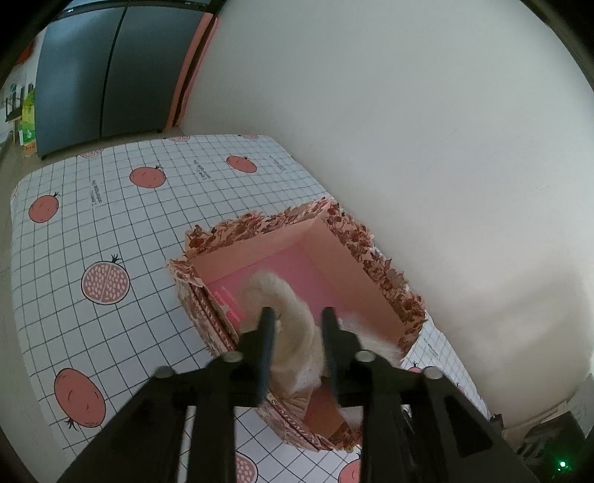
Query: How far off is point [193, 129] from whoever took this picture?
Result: 1043 millimetres.
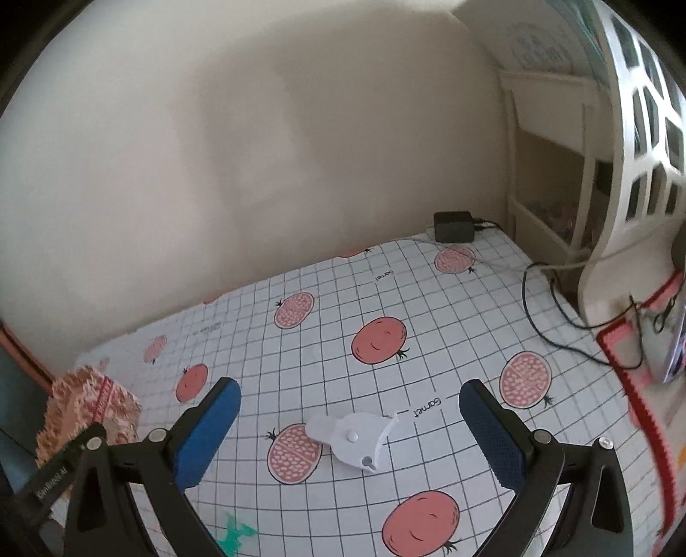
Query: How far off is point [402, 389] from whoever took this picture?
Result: 280 millimetres.
